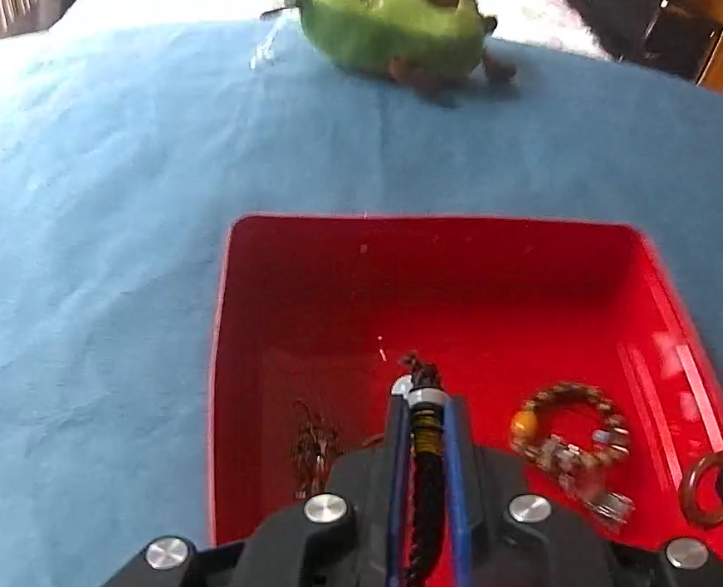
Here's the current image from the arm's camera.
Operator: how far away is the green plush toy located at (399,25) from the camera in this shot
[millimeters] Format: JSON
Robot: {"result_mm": 408}
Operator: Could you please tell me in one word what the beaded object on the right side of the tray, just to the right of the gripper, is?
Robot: Bracelet
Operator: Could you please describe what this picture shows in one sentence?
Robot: A gripper holds a dark braided item over a red tray containing a beaded bracelet and other small items, on a blue cloth with a green object behind it.
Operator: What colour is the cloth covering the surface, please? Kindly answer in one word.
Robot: Blue
